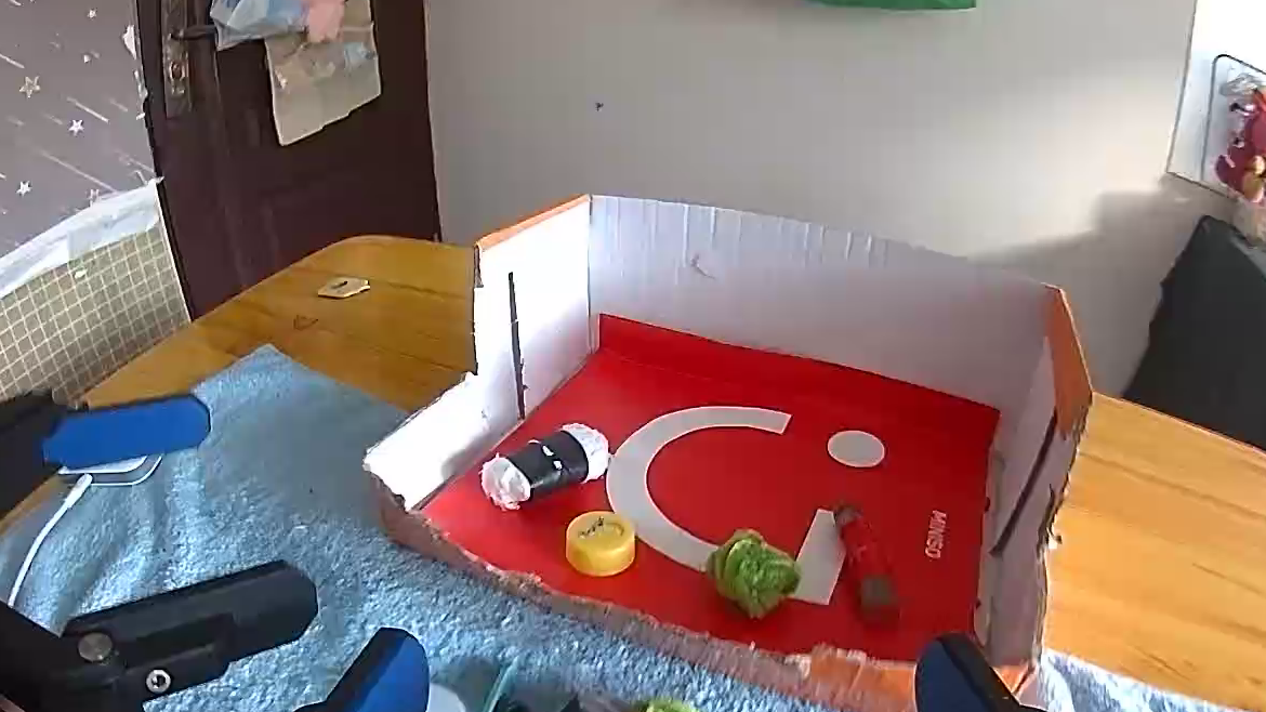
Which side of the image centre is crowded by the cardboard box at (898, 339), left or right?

right

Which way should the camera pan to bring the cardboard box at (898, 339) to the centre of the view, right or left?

right

